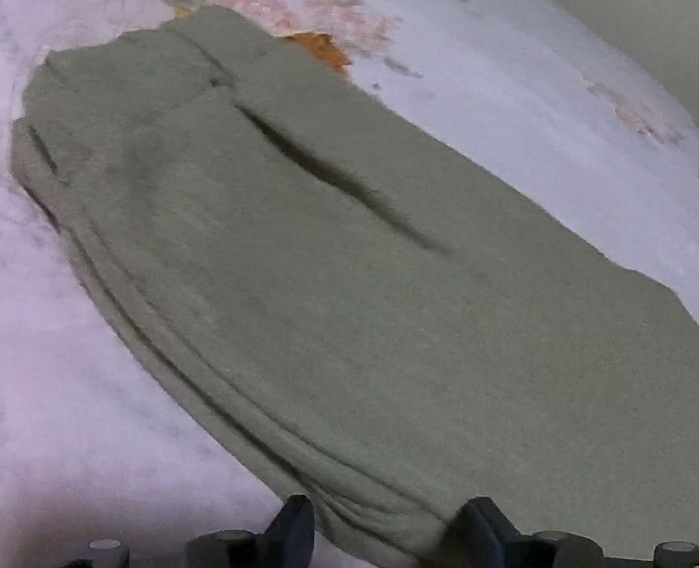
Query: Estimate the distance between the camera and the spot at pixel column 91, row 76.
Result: 183 mm
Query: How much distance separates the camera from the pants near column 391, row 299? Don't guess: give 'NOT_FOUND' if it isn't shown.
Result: 218 mm
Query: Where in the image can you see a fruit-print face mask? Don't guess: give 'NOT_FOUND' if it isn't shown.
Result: NOT_FOUND
